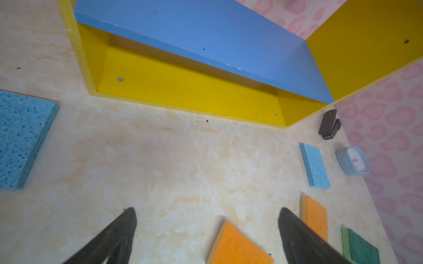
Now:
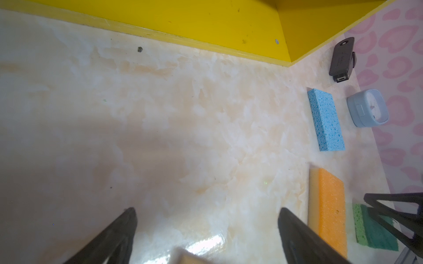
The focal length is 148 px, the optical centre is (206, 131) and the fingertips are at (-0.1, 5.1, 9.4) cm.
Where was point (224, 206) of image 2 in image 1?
[243, 203]
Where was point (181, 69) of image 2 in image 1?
[224, 130]
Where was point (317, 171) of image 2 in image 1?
[305, 197]
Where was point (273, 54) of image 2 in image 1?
[274, 122]
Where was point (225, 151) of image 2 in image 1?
[245, 173]
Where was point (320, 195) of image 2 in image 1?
[306, 213]
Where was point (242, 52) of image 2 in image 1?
[255, 121]
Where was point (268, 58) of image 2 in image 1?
[270, 124]
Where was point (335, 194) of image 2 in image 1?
[319, 215]
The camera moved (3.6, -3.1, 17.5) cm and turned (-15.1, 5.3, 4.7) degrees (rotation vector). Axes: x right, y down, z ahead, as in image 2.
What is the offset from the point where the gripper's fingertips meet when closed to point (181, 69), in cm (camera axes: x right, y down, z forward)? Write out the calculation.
In image 1: (224, 130)
Lens distortion: small
Without the rotation = (224, 130) rotated by (15.1, -5.3, -4.7) degrees = (209, 89)
Shift in x = 209 - 181 = 28 px
Pixels from centre = 209 - 206 = 3 px
Depth = (focal length · move right - pixels from centre · move ahead) / shift = (148 · 3.6 - 3 · 17.5) / 28 = (532.8 - 52.5) / 28 = 480.3 / 28 = 17.2 cm
Right of the camera ≈ -2.9 cm
Down from the camera ≈ -6.7 cm
From the fingertips = (right, down, depth) - fingertips = (-2.9, -6.7, 17.2) - (-0.1, 5.1, 9.4) = (-2.8, -11.8, 7.8) cm
Between the fingers? no
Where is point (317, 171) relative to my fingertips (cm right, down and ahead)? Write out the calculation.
In image 1: (305, 197)
Lens distortion: small
Without the rotation = (305, 197) rotated by (15.1, -5.3, -4.7) degrees = (283, 145)
Shift in x = 283 - 317 = -34 px
Pixels from centre = 283 - 206 = 77 px
Depth = (focal length · move right - pixels from centre · move ahead) / shift = (148 · 3.6 - 77 · 17.5) / (-34) = (532.8 - 1347.5) / (-34) = -814.7 / (-34) = 24.0 cm
Right of the camera ≈ 18.2 cm
Down from the camera ≈ 6.0 cm
From the fingertips = (right, down, depth) - fingertips = (18.2, 6.0, 24.0) - (-0.1, 5.1, 9.4) = (18.3, 0.9, 14.6) cm
Between the fingers? no
